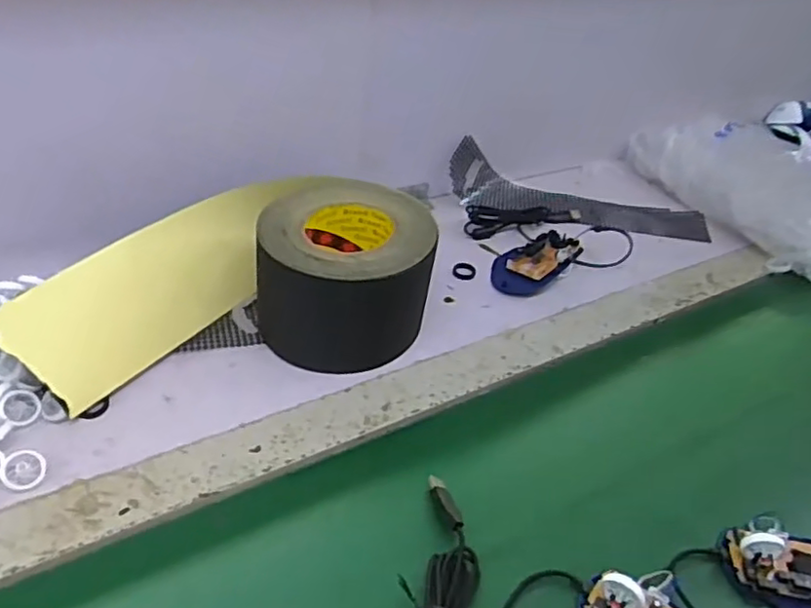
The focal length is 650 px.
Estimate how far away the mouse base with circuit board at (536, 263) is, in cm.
69.6
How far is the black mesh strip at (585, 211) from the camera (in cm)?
79.4
